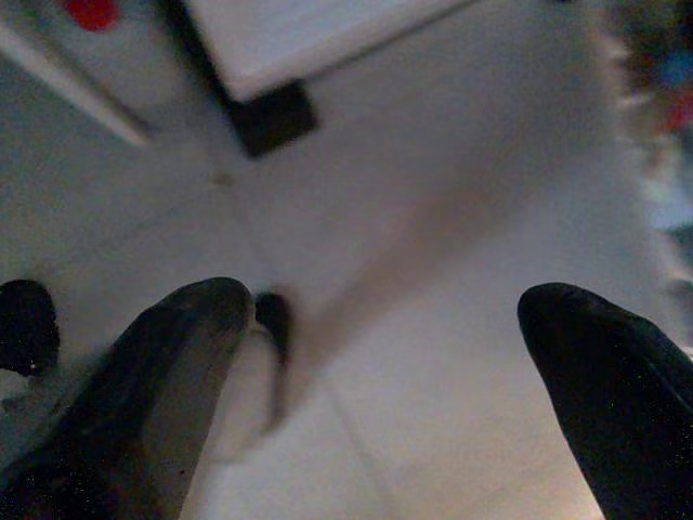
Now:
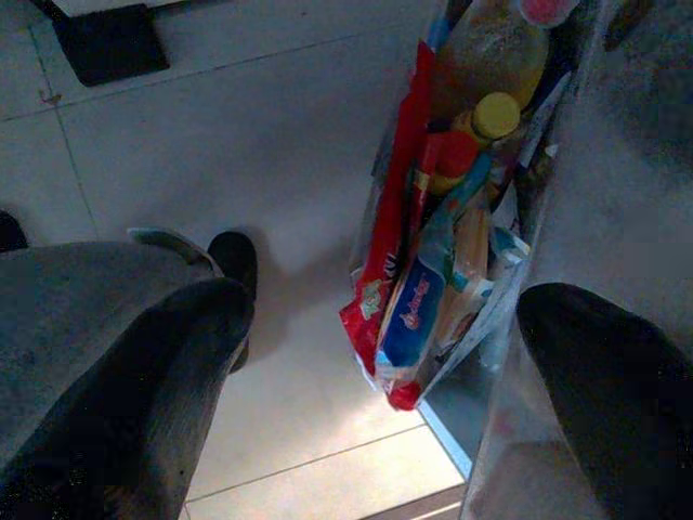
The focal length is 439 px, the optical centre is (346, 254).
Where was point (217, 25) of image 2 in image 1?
[355, 80]
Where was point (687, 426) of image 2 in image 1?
on the gripper
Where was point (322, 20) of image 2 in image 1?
[445, 56]
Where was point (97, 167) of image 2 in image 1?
[272, 232]
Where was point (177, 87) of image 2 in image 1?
[331, 143]
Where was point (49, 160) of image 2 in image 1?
[226, 236]
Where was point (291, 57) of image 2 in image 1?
[426, 95]
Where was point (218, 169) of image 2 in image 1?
[381, 211]
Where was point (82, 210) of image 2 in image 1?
[264, 277]
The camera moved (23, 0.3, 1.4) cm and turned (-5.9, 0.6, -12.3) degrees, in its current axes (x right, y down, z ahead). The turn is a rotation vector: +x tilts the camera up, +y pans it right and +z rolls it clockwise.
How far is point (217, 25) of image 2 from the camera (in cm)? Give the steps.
In image 1: (355, 80)
Lens distortion: small
Without the rotation = (355, 80) rotated by (5.9, -0.6, 12.3) degrees = (394, 32)
Disparity in x = 394 - 217 = 177 px
Pixels from centre = 394 - 346 = 48 px
Depth = (focal length * move right - pixels from centre * move ahead) / disparity = (439 * 23 - 48 * 1.4) / 177 = (10097 - 67.2) / 177 = 10029.8 / 177 = 56.7 cm
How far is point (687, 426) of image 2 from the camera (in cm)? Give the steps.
In image 1: it moves with the camera, so can't triangulate
Depth ≈ 5.7 cm
